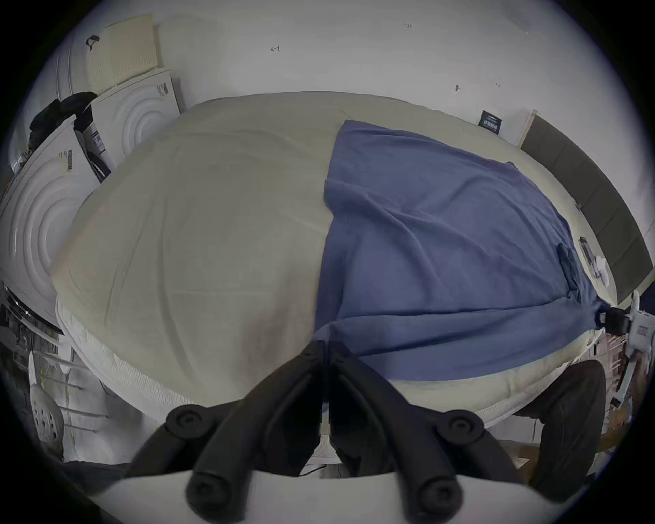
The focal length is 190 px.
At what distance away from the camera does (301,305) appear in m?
0.152

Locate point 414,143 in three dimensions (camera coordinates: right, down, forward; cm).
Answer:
(16.9, -23.4, 30.8)

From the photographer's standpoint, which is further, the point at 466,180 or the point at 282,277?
the point at 466,180

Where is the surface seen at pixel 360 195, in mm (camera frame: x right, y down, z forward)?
(37, -76, 210)

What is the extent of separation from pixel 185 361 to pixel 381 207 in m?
0.243

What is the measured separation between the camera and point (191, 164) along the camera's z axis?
0.882 ft

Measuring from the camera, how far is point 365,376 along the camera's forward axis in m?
0.073

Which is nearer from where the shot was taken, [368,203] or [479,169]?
[368,203]

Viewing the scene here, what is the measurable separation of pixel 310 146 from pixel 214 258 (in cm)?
23.1

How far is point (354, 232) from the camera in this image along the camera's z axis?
0.187 metres

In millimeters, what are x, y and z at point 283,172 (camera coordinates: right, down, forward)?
(-60, -121, 237)

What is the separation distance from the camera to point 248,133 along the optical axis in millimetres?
324

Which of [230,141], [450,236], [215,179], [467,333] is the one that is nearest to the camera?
[467,333]

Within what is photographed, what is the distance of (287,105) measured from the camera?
47.0 cm

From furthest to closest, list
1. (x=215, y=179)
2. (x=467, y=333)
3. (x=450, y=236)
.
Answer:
(x=215, y=179), (x=450, y=236), (x=467, y=333)

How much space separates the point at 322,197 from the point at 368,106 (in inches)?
22.59

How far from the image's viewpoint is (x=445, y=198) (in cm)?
22.6

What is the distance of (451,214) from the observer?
21.0cm

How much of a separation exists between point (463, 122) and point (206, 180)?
1140 mm

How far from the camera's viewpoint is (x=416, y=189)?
0.230 metres

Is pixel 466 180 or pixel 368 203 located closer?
pixel 368 203

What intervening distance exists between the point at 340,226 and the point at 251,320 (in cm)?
12.0

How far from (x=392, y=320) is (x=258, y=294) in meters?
0.111
